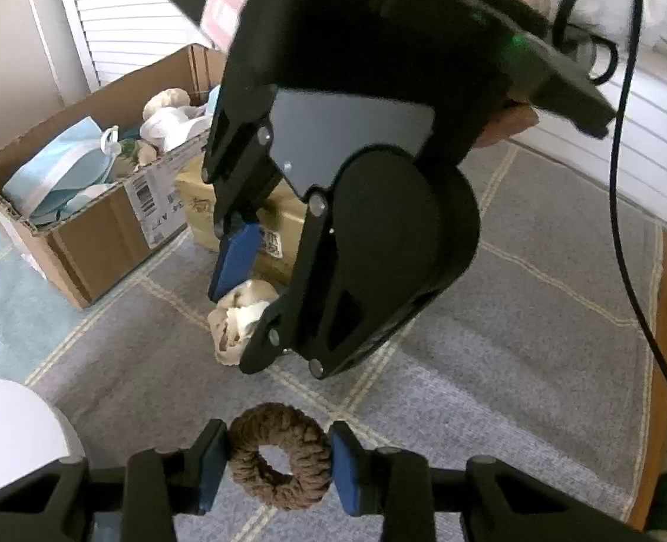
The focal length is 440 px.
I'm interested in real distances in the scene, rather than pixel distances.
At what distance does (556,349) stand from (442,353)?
2.89 inches

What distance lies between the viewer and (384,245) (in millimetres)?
119

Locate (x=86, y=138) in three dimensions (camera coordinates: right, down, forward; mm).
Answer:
(-164, -96, 257)

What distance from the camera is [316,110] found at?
0.129 meters

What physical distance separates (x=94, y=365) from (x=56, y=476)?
0.161 meters

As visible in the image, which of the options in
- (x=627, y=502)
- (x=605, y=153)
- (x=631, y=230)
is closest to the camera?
(x=627, y=502)

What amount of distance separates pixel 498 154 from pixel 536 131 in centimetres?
6.4

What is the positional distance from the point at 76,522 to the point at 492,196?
1.068 feet

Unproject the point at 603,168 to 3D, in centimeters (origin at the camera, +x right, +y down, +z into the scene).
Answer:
(26.0, -10.4, 35.5)

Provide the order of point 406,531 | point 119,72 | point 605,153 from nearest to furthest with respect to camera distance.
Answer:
point 406,531 < point 605,153 < point 119,72

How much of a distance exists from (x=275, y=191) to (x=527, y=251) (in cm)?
17.7

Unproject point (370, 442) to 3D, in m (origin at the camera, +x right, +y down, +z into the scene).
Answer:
(0.019, 0.081, 0.198)

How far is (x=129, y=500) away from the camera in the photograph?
71 millimetres

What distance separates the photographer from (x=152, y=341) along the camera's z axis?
0.230m

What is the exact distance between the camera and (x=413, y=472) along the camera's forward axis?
0.303 ft

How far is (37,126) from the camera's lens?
26.9cm

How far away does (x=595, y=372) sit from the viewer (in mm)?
221

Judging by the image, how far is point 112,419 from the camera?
0.647 feet

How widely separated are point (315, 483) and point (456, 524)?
3.22 inches

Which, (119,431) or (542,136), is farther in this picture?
(542,136)

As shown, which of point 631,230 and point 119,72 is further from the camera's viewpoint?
point 119,72

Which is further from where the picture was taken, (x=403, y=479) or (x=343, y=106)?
(x=343, y=106)

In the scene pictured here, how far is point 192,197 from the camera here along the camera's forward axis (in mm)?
241
